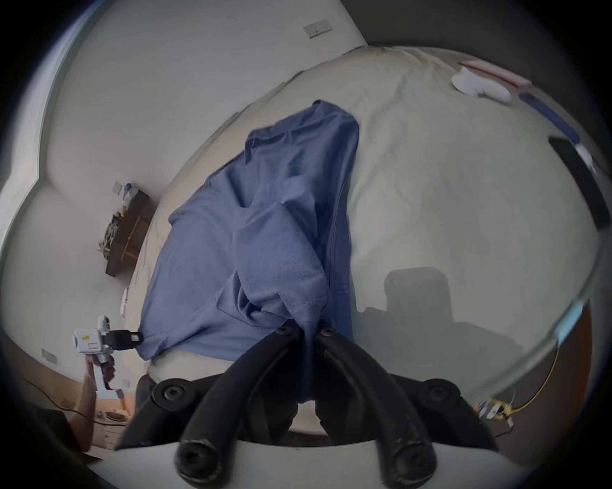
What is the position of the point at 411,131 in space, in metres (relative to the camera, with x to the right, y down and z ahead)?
(0.147, -0.159, 0.193)

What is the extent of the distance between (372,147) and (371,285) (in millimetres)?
184

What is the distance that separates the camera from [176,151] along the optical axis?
3.630 feet

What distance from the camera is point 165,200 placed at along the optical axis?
3.253ft

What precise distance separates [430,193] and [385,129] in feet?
0.462

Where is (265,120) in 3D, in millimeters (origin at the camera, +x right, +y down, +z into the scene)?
(-143, -437, 528)

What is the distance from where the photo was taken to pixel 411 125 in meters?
0.198

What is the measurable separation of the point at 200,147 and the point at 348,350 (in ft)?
5.214

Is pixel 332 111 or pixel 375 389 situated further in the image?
pixel 332 111

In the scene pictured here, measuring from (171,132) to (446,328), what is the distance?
1.713 meters

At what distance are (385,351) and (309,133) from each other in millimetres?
335

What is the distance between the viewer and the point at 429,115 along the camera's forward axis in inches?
7.40

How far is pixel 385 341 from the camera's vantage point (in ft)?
0.387

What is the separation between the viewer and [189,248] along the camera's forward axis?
1.112 feet

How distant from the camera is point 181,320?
0.822ft

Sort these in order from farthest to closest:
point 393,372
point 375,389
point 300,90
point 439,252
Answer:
point 300,90 → point 439,252 → point 393,372 → point 375,389

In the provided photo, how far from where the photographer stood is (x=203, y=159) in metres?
0.773

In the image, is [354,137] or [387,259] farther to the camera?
[354,137]

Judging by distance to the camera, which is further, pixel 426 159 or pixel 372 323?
pixel 426 159

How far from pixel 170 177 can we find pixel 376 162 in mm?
1781

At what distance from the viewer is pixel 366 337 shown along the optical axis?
0.127 m

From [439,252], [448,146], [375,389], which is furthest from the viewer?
[448,146]

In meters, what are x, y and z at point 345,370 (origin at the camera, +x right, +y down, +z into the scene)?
(0.016, 0.052, 0.063)
